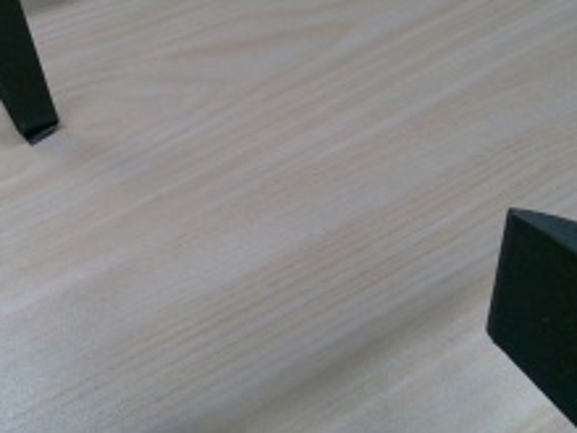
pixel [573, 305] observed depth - 8.9 centimeters
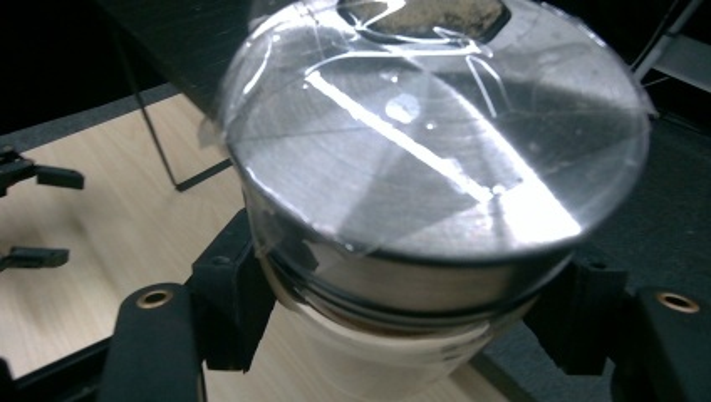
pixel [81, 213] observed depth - 45.2 centimeters
